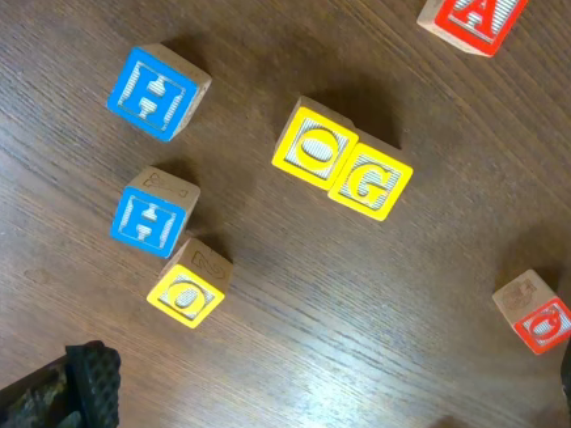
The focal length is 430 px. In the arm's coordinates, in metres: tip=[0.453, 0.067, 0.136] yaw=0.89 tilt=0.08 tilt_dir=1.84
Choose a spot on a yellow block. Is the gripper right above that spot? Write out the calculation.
Yellow block: pixel (372, 179)
Where the gripper would land: (315, 190)
Gap right in the picture ~ 0.027 m
Gap up in the picture ~ 0.005 m
Picture right, in the arm's axes = (cos(yaw), sin(yaw)) = (cos(0.89), sin(0.89)) = (0.629, 0.777)
Picture up, in the arm's axes = (-sin(yaw), cos(yaw)) = (-0.777, 0.629)
Move = gap right * picture right + gap up * picture up = 0.027 * (0.629, 0.777) + 0.005 * (-0.777, 0.629) = (0.013, 0.024) m
Target = tip + move = (0.453, 0.067) + (0.013, 0.024) = (0.466, 0.091) m
Distance to move = sqrt(0.013**2 + 0.024**2) = 0.027 m
Lined up (within 0.02 m)? 0.027 >= 0.02, so no
